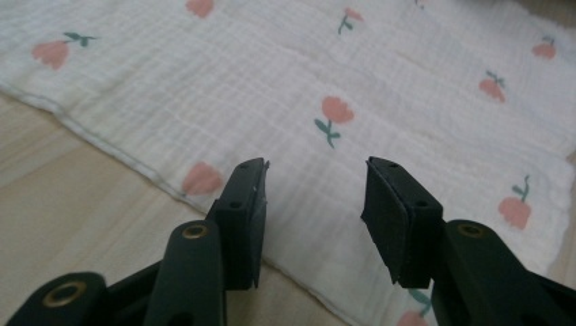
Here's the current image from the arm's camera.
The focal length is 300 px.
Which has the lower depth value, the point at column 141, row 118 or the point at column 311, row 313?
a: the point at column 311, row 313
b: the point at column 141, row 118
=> a
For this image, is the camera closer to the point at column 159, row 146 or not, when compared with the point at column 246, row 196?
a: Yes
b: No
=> b
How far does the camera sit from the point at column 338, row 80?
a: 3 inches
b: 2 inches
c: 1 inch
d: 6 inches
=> d
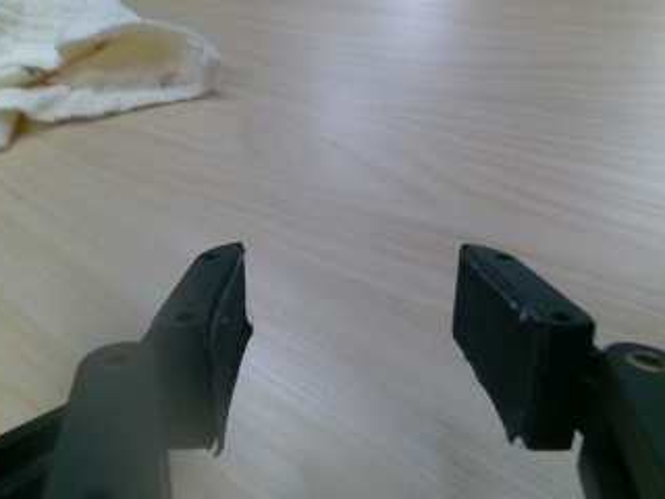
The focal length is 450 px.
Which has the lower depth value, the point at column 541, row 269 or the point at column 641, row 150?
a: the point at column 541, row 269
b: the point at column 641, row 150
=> a
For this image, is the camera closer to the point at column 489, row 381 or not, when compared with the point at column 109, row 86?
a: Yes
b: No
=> a
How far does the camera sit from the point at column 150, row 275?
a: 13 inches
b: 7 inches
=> b
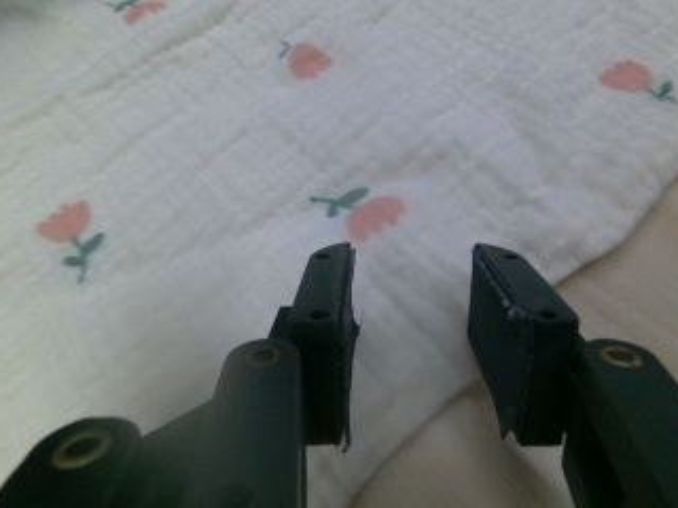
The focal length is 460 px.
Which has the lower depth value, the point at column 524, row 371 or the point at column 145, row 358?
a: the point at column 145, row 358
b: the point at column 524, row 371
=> b
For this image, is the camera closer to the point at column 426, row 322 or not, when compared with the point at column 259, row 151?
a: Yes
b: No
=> a
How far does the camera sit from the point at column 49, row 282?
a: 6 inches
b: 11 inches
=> a
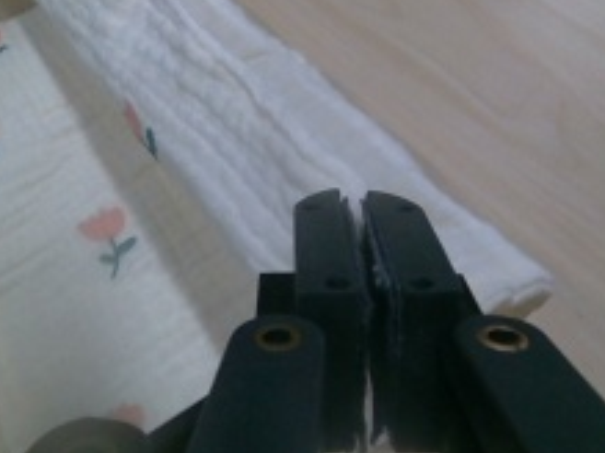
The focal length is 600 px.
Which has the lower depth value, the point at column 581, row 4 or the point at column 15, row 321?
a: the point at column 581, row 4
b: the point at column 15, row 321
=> b
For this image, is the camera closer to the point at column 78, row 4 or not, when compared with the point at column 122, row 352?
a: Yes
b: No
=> b
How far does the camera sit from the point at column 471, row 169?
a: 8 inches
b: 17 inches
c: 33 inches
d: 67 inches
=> a
